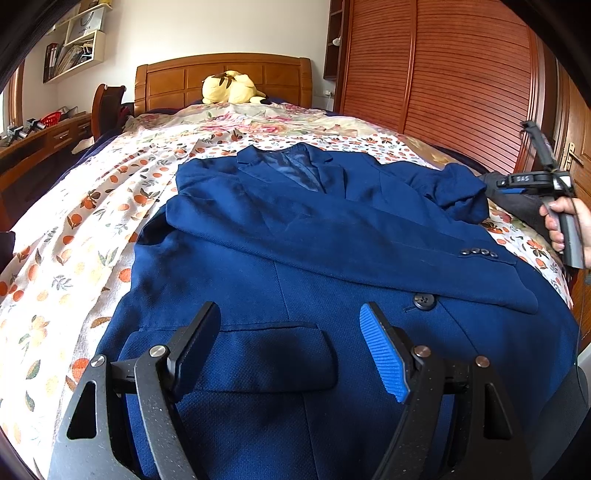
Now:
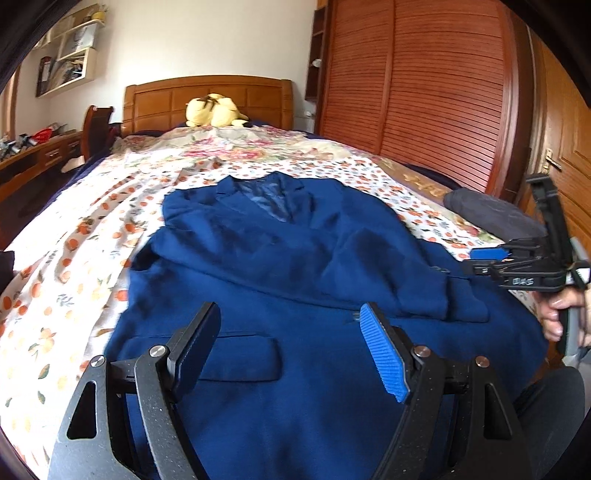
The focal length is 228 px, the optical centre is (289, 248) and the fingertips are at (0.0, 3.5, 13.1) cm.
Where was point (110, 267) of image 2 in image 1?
[114, 243]
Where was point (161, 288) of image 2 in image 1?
[172, 266]
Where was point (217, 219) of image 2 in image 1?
[241, 187]
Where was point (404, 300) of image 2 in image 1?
[449, 285]
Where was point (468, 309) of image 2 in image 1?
[520, 298]
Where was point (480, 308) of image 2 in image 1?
[531, 298]
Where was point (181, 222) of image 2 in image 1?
[199, 190]
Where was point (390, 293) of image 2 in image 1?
[435, 276]
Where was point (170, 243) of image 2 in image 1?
[187, 213]
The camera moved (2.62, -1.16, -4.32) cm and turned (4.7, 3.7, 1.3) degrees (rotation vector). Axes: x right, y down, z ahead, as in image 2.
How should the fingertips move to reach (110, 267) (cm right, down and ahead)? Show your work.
Same point in image 1: (114, 243)
Lens distortion: too large to triangulate
Depth ≈ 23.4 cm
Right of the camera ≈ -24.0 cm
Down from the camera ≈ 2.6 cm
From the fingertips = (right, down, depth) - fingertips = (-24.0, 2.6, 23.4) - (0.0, 3.5, 13.1) = (-24.0, -0.9, 10.3) cm
Would closing now pinch that exact spot? no
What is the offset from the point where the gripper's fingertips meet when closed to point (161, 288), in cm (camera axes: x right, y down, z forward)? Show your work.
Same point in image 1: (172, 266)
Lens distortion: too large to triangulate
Depth ≈ 21.2 cm
Right of the camera ≈ -13.6 cm
Down from the camera ≈ 4.3 cm
From the fingertips = (right, down, depth) - fingertips = (-13.6, 4.3, 21.2) - (0.0, 3.5, 13.1) = (-13.6, 0.8, 8.1) cm
Would closing now pinch that exact spot? no
